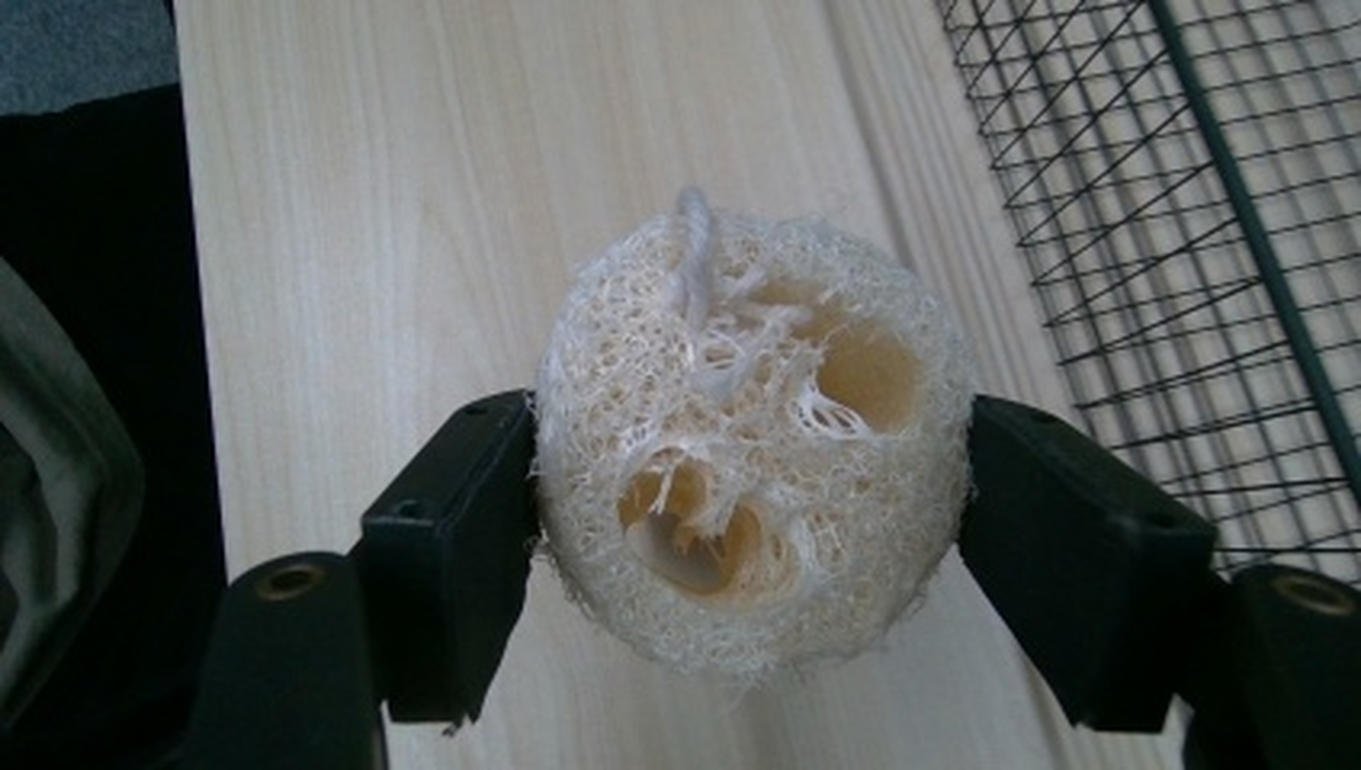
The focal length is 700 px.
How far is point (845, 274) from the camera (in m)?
0.09
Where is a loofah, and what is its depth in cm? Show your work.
Pixel: (759, 367)
Opposite edges: (692, 669), (807, 221)
Size in pixels = √((807 - 692)² + (669 - 221)²) = 463 px
Physical size ≈ 5.9 cm
Depth = focal length · physical size / size in pixels = 700 · 5.9 / 463 = 8.9 cm
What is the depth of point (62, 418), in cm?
27.3
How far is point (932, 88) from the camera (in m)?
0.23
